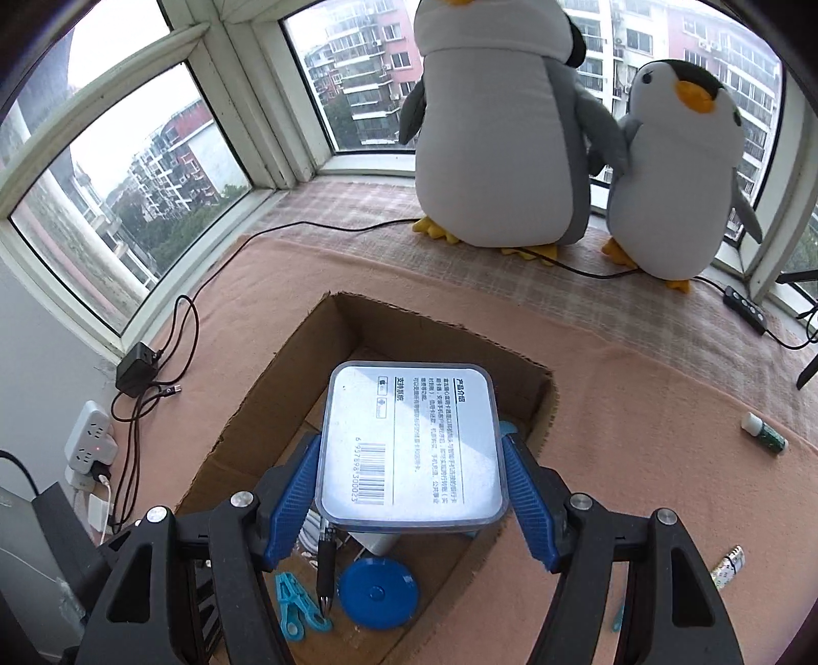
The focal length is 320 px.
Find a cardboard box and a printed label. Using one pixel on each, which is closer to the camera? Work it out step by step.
Cardboard box: pixel (245, 435), depth ≈ 19.6 cm
Printed label: pixel (411, 445), depth ≈ 10.4 cm
Compare the depths: 10.4 < 19.6
Answer: printed label
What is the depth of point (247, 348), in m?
0.30
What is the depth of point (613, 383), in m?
0.20
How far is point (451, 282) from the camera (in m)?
0.29
